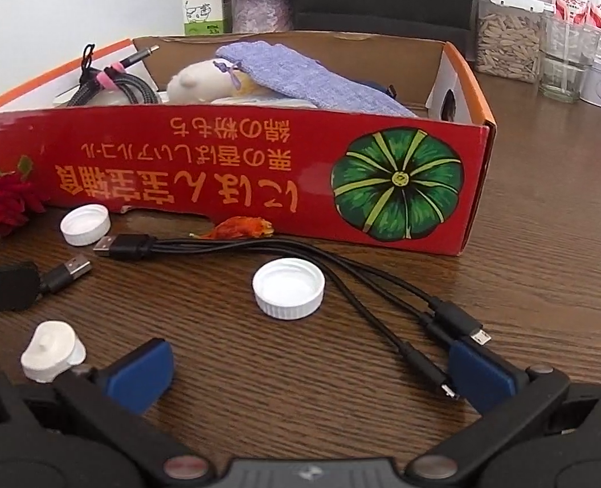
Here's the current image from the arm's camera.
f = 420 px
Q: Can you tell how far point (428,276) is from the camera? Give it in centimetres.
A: 19.6 centimetres
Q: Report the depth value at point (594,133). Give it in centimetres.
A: 37.1 centimetres
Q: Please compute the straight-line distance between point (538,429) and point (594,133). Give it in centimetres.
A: 43.7 centimetres
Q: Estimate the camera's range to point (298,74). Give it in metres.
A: 0.274 metres
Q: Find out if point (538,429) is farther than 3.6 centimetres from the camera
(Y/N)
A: Y
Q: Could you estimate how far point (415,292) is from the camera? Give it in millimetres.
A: 175 millimetres
